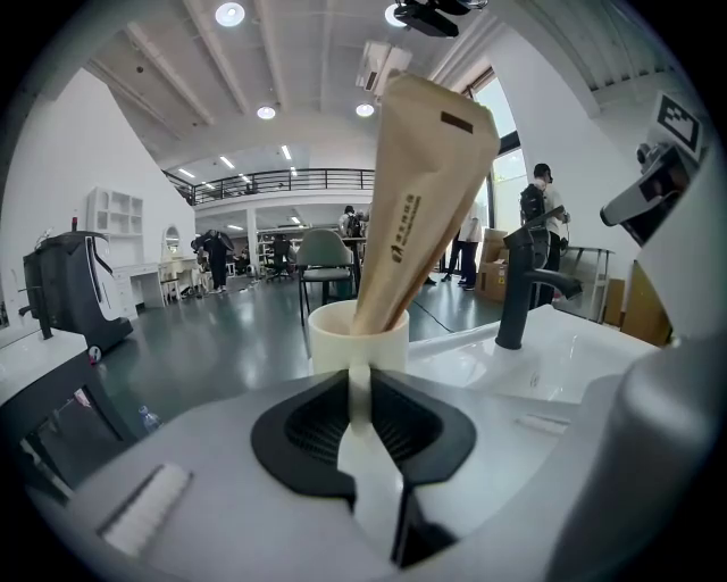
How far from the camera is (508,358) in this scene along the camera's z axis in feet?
0.646

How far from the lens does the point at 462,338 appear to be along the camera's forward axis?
251 millimetres

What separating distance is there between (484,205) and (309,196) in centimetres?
515.9

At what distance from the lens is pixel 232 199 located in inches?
181.63

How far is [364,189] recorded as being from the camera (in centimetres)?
581.4

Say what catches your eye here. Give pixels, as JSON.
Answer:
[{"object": "tan tube", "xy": [415, 192]}, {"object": "white cup", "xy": [358, 340]}]

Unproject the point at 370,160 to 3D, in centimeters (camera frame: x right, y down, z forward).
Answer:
(44.7, -498.1, 578.4)

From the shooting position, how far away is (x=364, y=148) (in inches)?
220.44

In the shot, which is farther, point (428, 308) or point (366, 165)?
point (366, 165)

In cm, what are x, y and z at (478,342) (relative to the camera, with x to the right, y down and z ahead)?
(19.8, 9.1, 24.5)

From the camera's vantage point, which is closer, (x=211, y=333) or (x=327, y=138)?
(x=211, y=333)

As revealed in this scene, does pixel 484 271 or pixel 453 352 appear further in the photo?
pixel 484 271

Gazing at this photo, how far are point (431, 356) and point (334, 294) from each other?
6.671 feet

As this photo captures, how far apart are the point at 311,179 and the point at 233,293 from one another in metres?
4.912

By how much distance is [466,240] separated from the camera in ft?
8.467

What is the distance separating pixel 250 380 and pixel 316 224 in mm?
7397

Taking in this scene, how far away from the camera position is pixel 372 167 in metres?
5.854

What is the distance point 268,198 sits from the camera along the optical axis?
5.005 m
